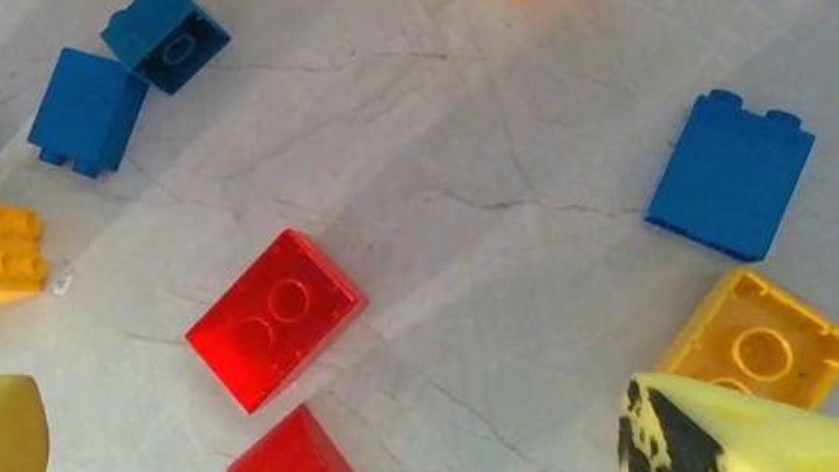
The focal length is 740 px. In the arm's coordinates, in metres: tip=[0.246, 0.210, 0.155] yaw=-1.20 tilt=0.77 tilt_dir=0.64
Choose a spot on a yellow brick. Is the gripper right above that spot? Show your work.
Yellow brick: at (757, 340)
Spot straight below the gripper: (444, 371)
Offset right in the image ≈ 0.084 m
Offset up in the image ≈ 0.008 m
Image right, in the arm's axes = (cos(yaw), sin(yaw)) = (cos(-1.20), sin(-1.20)) = (0.362, -0.932)
Image up, in the arm's axes = (-sin(yaw), cos(yaw)) = (0.932, 0.362)
Move = offset right · image right + offset up · image up = 0.084 · (0.362, -0.932) + 0.008 · (0.932, 0.362) = (0.038, -0.075) m
Goal = tip + move = (0.246, 0.210) + (0.038, -0.075) = (0.284, 0.135) m
Length of the move = √(0.038² + (-0.075)²) = 0.084 m
Lined up (within 0.02 m)? 0.084 ≥ 0.02, so no
